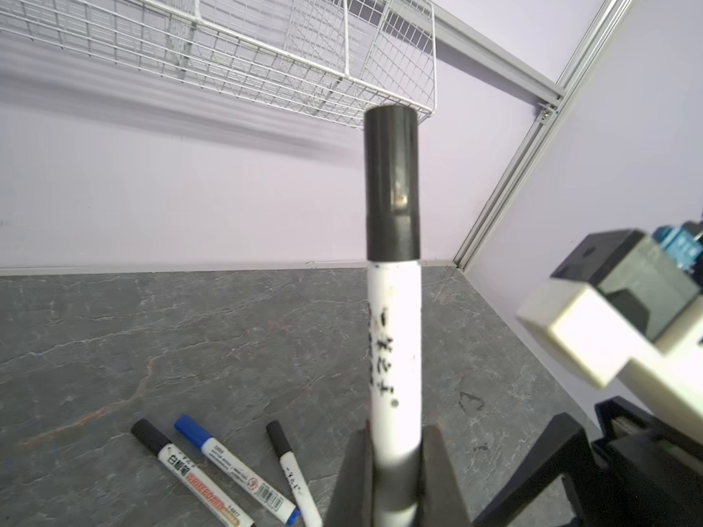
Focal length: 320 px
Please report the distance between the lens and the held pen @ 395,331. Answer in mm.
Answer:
Roughly 66 mm
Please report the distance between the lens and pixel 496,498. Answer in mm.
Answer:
Roughly 146 mm
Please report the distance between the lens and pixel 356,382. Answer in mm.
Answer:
Roughly 428 mm
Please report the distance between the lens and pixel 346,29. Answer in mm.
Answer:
Roughly 260 mm
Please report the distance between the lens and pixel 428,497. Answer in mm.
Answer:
Roughly 66 mm
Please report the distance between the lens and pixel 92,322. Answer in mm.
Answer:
Roughly 384 mm
